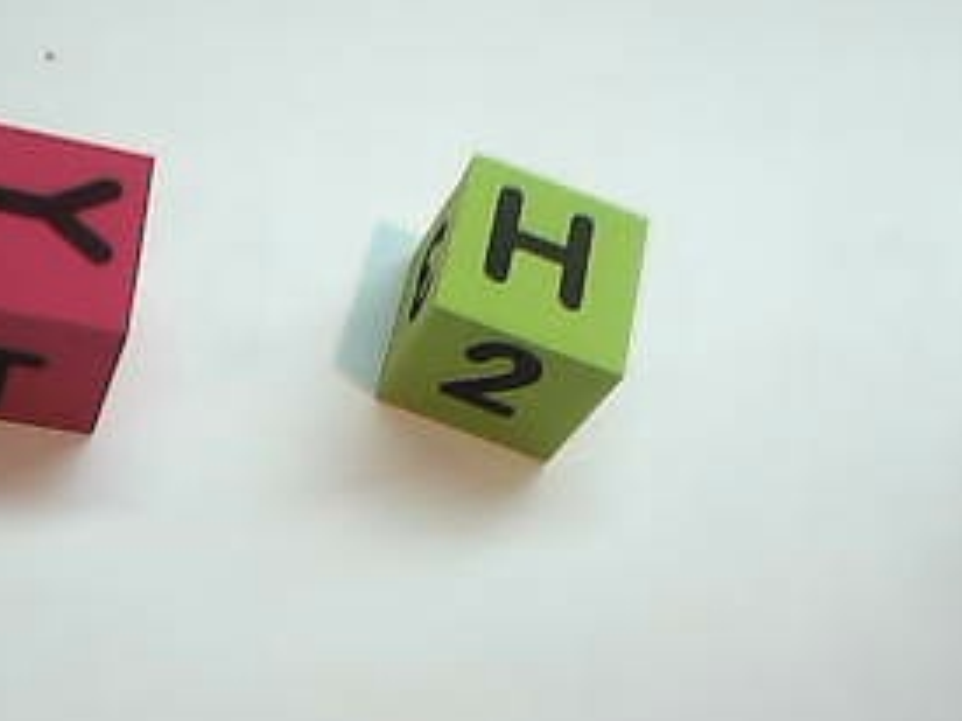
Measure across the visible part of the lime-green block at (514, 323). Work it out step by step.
Physical size ≈ 6.8 cm
Endpoints: (475, 430), (565, 187)
Size in the image = √((565 - 475)² + (430 - 187)²) = 259 px
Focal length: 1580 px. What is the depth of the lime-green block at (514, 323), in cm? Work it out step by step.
Distance from the camera = focal length × physical size / size in the image = 1580 × 6.8 / 259 = 41.5 cm
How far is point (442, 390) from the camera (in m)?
0.409
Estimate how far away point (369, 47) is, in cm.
49.4
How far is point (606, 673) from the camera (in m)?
0.393
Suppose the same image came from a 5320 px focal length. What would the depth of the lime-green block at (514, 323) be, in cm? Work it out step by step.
Distance from the camera = focal length × physical size / size in the image = 5320 × 6.8 / 259 = 139.7 cm
